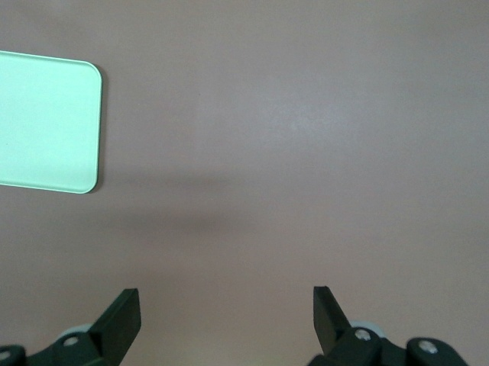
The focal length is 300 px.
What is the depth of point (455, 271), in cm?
64.4
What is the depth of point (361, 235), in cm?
63.3
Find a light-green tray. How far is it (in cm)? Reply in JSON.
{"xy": [50, 94], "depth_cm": 59.1}
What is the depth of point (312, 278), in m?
0.65
